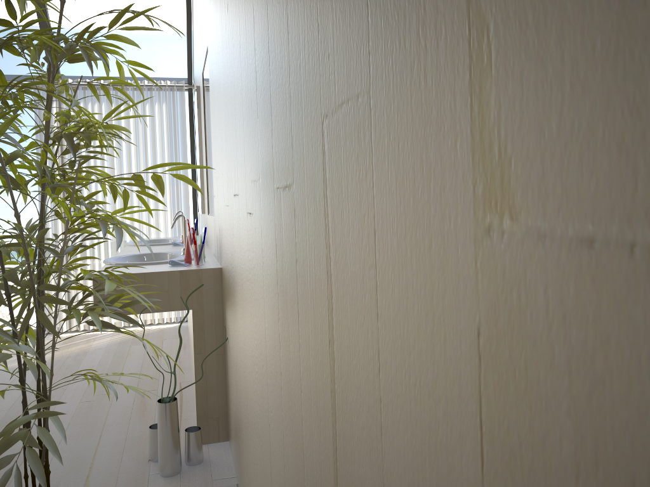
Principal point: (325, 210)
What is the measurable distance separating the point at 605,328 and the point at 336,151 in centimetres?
42

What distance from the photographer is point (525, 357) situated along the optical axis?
300mm

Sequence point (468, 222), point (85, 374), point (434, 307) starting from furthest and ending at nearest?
point (85, 374) → point (434, 307) → point (468, 222)

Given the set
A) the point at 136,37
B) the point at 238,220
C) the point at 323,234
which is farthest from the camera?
the point at 136,37

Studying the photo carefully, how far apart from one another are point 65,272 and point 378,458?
3.58 feet

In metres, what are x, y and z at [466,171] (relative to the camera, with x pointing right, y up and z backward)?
(0.09, 0.02, -0.35)

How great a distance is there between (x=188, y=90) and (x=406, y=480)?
4811 mm

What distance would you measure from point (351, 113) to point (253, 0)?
753mm

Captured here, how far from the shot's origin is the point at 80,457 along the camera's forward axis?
7.82 feet

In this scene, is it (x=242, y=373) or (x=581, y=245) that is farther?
(x=242, y=373)

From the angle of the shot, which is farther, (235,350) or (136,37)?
(136,37)

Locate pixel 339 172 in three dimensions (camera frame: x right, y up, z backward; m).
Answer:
(0.02, 0.04, -0.63)

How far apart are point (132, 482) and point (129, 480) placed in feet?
0.09

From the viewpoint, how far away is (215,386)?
2.47 metres

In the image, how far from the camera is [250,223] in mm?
1425

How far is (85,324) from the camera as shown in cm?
469

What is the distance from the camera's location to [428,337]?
0.42m

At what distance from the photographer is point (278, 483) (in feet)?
3.78

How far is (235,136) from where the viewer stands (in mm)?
1681

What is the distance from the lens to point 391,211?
18.9 inches

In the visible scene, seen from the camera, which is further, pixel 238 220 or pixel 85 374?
pixel 238 220

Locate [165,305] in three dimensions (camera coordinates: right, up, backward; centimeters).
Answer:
(-69, -41, -241)

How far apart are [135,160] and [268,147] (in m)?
3.98
